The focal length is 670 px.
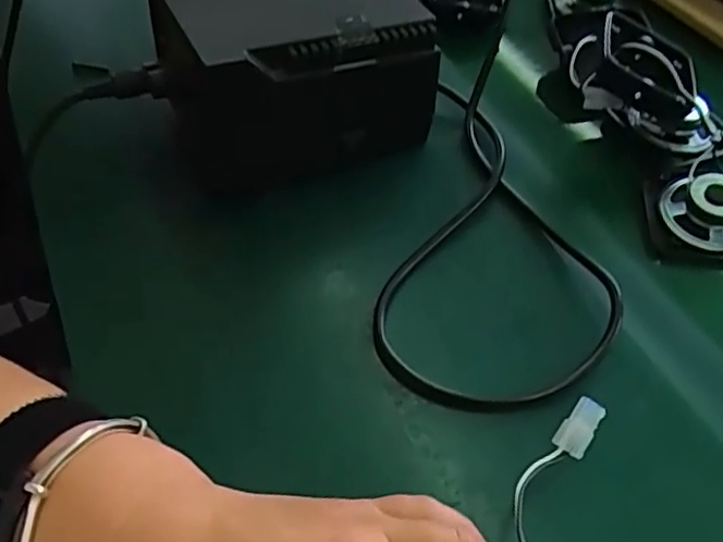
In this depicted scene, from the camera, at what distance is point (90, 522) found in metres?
0.221

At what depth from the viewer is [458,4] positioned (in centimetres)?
52.1

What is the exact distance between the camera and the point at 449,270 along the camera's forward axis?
36.5cm

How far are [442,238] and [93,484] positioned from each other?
0.218 meters

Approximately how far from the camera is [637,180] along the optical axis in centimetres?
42.4

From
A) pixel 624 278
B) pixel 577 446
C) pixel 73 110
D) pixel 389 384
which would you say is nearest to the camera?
pixel 577 446

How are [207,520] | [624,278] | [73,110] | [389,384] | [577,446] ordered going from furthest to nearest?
[73,110], [624,278], [389,384], [577,446], [207,520]

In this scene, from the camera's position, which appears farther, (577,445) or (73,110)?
(73,110)

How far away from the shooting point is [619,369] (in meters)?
0.310

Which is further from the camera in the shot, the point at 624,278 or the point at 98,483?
the point at 624,278

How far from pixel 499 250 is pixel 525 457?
5.10 inches

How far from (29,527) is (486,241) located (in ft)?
0.839

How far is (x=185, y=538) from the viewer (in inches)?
8.53

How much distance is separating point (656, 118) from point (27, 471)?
39.8 centimetres

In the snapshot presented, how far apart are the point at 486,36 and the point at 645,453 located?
1.121ft

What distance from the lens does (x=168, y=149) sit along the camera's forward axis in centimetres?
41.0

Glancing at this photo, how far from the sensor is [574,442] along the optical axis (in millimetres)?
281

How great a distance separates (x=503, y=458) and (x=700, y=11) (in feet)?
1.292

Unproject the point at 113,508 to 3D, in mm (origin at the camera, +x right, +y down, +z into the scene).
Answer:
(-81, 78, 225)

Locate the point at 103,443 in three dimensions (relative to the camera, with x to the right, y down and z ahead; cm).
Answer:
(-9.1, 6.1, 24.2)

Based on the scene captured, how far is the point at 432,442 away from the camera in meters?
0.299

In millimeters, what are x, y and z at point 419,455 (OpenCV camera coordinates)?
(26, 81, 295)

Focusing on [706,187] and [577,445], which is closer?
[577,445]
